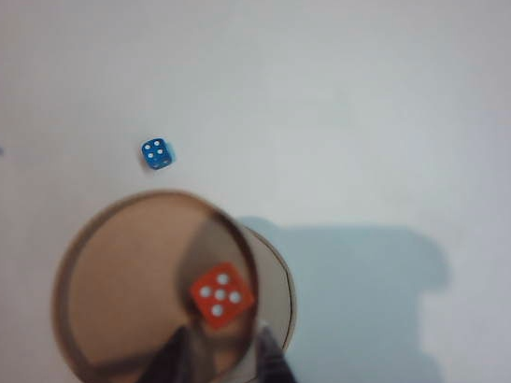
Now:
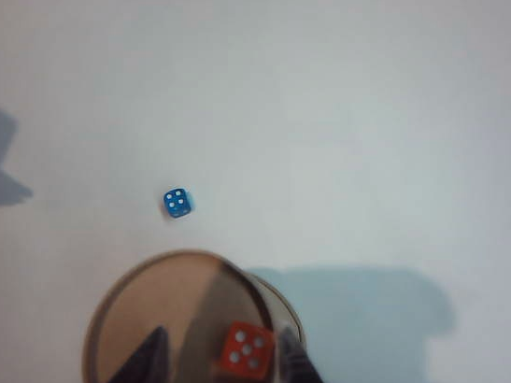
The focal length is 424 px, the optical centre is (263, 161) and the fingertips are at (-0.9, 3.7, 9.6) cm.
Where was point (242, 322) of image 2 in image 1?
[222, 262]
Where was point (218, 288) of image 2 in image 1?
[197, 229]
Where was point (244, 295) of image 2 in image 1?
[225, 236]
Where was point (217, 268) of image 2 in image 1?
[196, 209]
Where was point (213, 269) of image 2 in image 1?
[192, 210]
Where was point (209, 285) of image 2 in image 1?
[188, 226]
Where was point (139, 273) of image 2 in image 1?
[115, 213]
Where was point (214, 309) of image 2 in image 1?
[192, 250]
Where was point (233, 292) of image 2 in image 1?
[213, 233]
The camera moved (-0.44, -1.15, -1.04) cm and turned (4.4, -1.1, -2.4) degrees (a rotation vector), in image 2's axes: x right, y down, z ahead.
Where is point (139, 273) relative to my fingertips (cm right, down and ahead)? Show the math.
Same point in image 1: (115, 213)
Lens distortion: small
Without the rotation = (115, 213) rotated by (-4.4, 1.1, 2.4) degrees = (120, 240)
Disparity in y = 240 - 273 = -33 px
Pixels from centre = 240 - 161 = 79 px
Depth = (focal length * move down - pixels from centre * move ahead) / disparity = (424 * (-1.15) - 79 * (-1.04)) / (-33) = (-487.6 - (-82.16)) / (-33) = -405.44 / (-33) = 12.3 cm
Right of the camera = (x - centre x) * depth / focal length = (139 - 263) * 12.3 / 424 = -3.6 cm
Down from the camera = (y - centre y) * depth / focal length = (273 - 161) * 12.3 / 424 = 3.2 cm
From the fingertips = (right, down, depth) - fingertips = (-3.6, 3.2, 12.3) - (-0.9, 3.7, 9.6) = (-2.7, -0.5, 2.7) cm
Would the fingertips close on that exact spot? no
